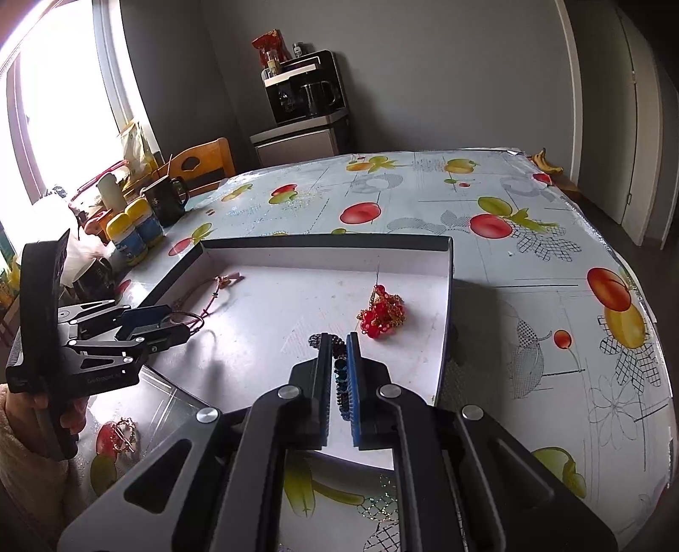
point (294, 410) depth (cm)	7.0
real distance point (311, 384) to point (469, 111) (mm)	1407
